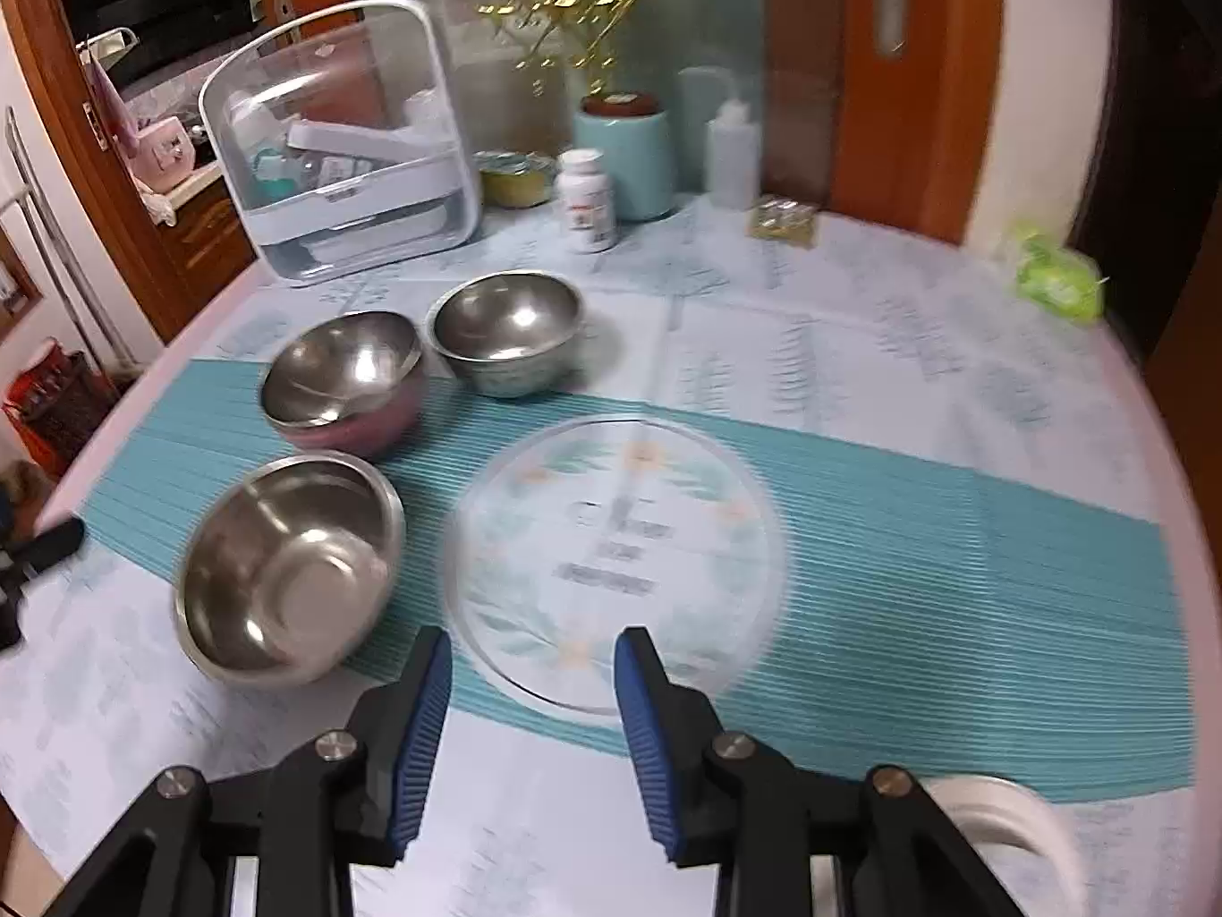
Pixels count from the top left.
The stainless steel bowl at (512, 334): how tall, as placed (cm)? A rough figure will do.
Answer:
about 6 centimeters
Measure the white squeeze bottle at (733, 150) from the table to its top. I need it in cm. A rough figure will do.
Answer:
about 12 centimeters
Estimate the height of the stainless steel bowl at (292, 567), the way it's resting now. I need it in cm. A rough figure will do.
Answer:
about 5 centimeters
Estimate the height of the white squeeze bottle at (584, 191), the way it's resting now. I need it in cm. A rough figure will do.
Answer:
about 10 centimeters
